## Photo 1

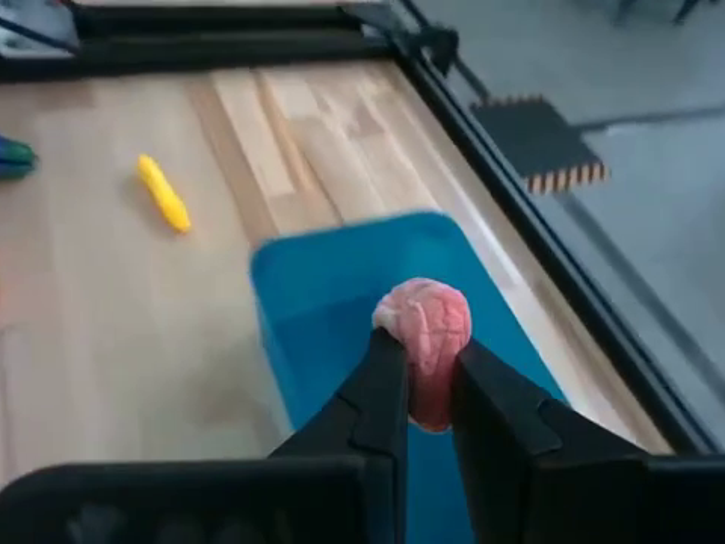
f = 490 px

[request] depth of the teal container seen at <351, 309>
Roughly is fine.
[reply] ~0.32 metres.
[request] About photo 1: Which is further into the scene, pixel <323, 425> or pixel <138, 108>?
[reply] Pixel <138, 108>.
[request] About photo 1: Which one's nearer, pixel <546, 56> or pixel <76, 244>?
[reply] Pixel <76, 244>.
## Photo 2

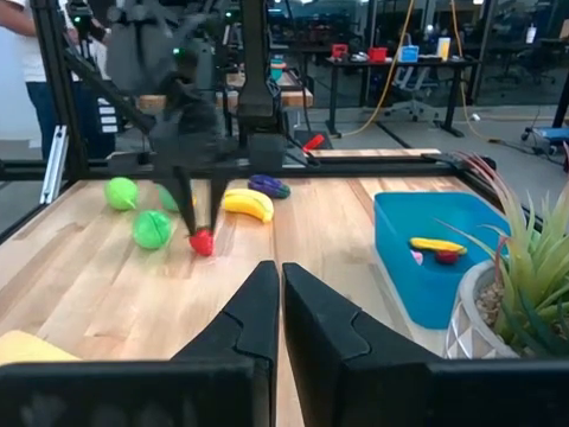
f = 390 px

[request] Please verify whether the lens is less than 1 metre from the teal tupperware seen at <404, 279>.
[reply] Yes.
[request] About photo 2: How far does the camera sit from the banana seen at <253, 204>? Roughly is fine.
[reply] ~0.57 metres.
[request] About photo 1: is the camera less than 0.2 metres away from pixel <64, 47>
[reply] No.
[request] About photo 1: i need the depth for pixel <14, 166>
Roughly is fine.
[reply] ~0.32 metres.
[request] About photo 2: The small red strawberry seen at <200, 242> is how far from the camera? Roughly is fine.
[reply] ~0.45 metres.
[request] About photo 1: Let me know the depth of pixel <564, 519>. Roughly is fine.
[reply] ~0.05 metres.
